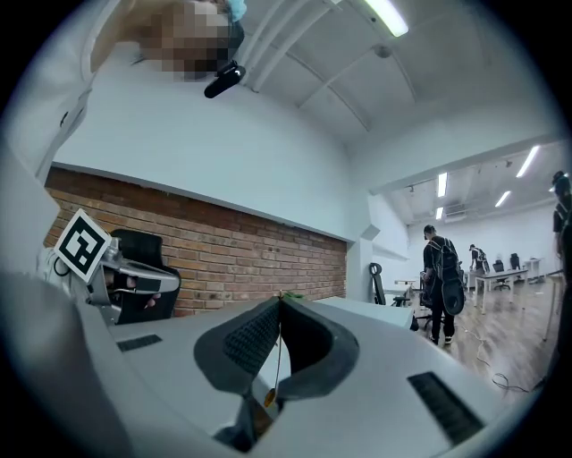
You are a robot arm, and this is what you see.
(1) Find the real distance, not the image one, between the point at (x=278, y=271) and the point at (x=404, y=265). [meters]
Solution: 5.37 meters.
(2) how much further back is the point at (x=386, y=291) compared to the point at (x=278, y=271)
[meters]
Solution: 0.57 meters.
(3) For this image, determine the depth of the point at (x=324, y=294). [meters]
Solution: 1.31 meters.
